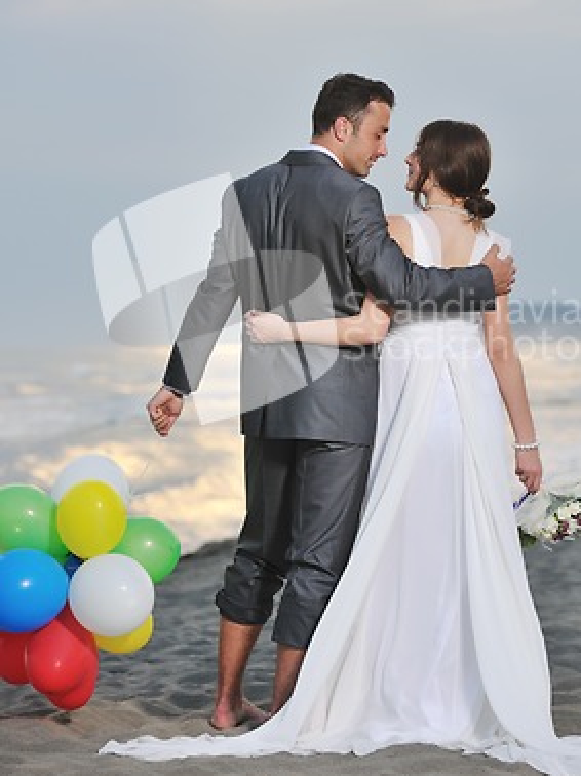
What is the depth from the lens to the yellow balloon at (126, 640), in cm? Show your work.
Edges: (97, 648), (154, 625)
Real size across the line of sight ≈ 16.4 cm
Size in the image = √((154 − 97)² + (648 − 625)²) = 61 px
Focal length ≈ 2970 px
Distance from the camera = focal length × real size / size in the image = 2970 × 16.4 / 61 = 798.5 cm
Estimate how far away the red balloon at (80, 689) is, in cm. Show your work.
Edges: (46, 699), (98, 663)
Real size across the line of sight ≈ 17.0 cm
Size in the image = √((98 − 46)² + (699 − 663)²) = 63 px
Distance from the camera = focal length × real size / size in the image = 2970 × 17.0 / 63 = 801.4 cm
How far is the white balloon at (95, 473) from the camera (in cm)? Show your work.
Edges: (52, 487), (130, 489)
Real size across the line of sight ≈ 21.6 cm
Size in the image = √((130 − 52)² + (489 − 487)²) = 78 px
Distance from the camera = focal length × real size / size in the image = 2970 × 21.6 / 78 = 822.5 cm
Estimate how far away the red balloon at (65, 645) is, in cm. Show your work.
Edges: (29, 682), (89, 632)
Real size across the line of sight ≈ 20.4 cm
Size in the image = √((89 − 29)² + (682 − 632)²) = 78 px
Distance from the camera = focal length × real size / size in the image = 2970 × 20.4 / 78 = 776.8 cm
